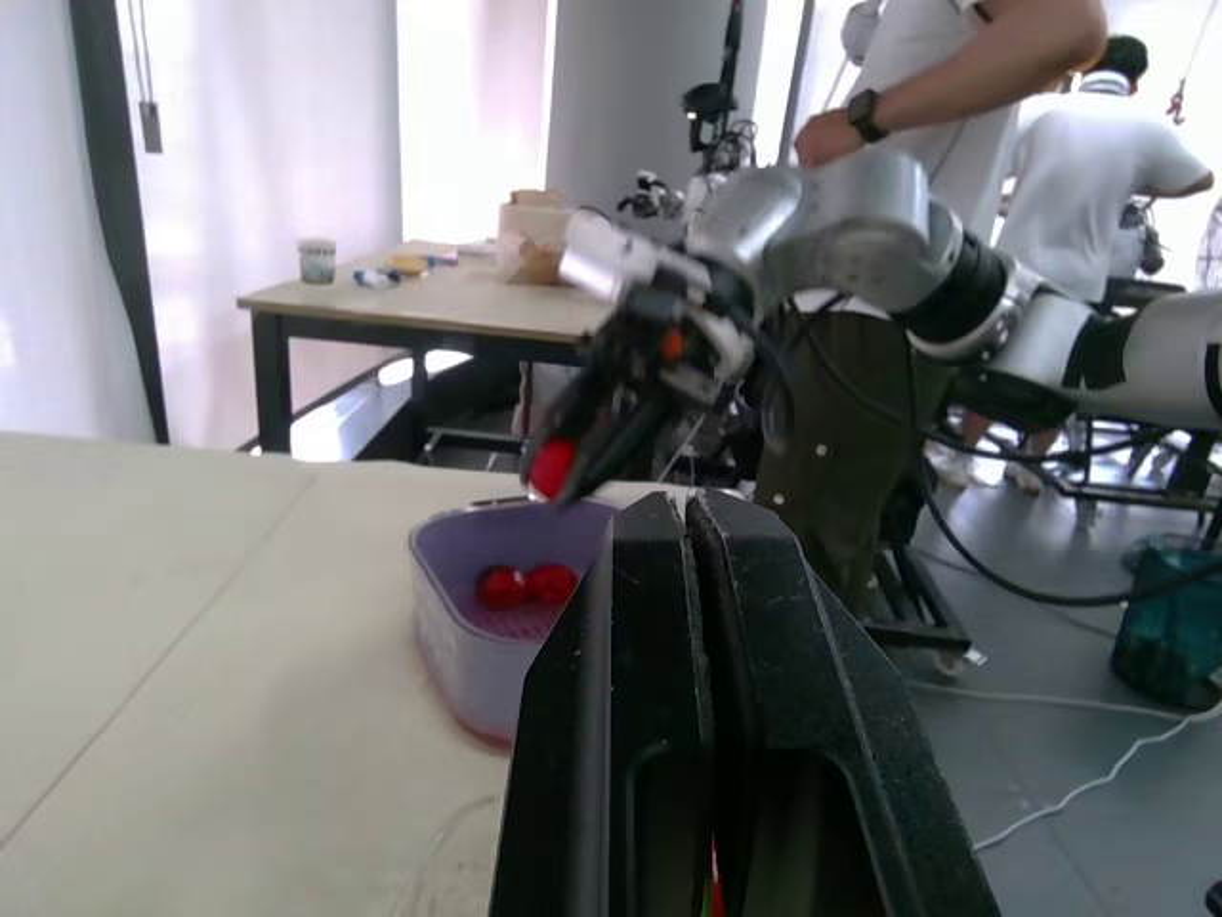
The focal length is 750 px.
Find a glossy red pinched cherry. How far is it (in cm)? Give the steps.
Pixel: (556, 467)
Edge pixels: (540, 491), (562, 440)
Span in the image = sqrt((562 - 540)^2 + (491 - 440)^2) = 56 px
Real span ≈ 2.7 cm
Distance from the camera = focal length * real span / span in the image = 750 * 2.7 / 56 = 36.2 cm
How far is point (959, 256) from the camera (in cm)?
36.0
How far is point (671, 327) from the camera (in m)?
0.306
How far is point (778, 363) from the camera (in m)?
0.371
